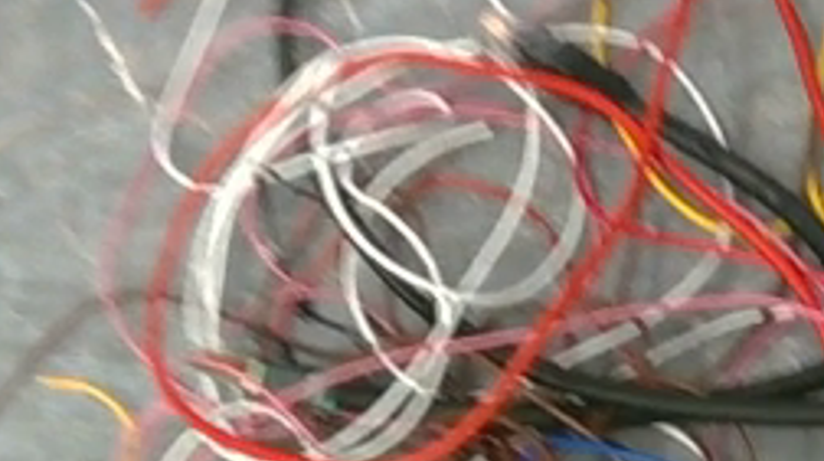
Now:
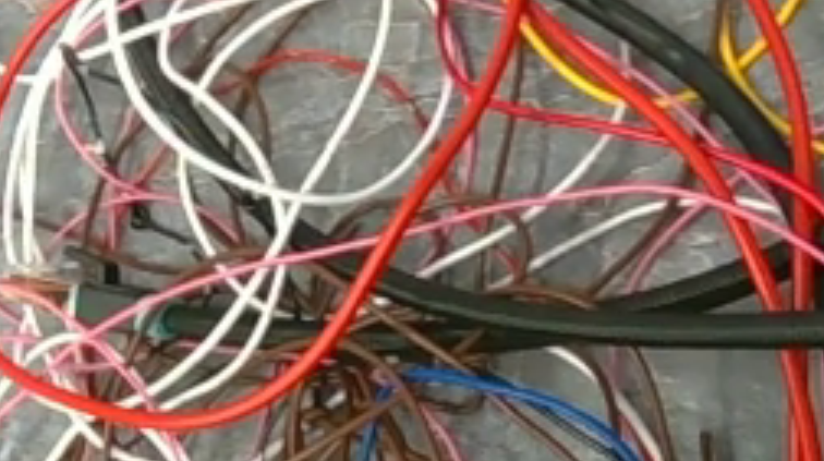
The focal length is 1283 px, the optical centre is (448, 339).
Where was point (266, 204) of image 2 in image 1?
[431, 299]
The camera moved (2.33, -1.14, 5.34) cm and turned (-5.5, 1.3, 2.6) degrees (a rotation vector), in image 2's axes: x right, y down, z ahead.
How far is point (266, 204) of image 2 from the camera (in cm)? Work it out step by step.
In image 1: (431, 299)
Lens distortion: small
Without the rotation = (431, 299) rotated by (5.5, -1.3, -2.6) degrees = (397, 176)
Parallax in x = 397 − 266 = 131 px
Pixels from centre = 397 − 448 = -51 px
Depth = (focal length × move right − pixels from centre × move ahead) / parallax = (1283 × 2.33 − (-51) × 5.34) / 131 = (2989.39 − (-272.34)) / 131 = 3261.73 / 131 = 24.9 cm
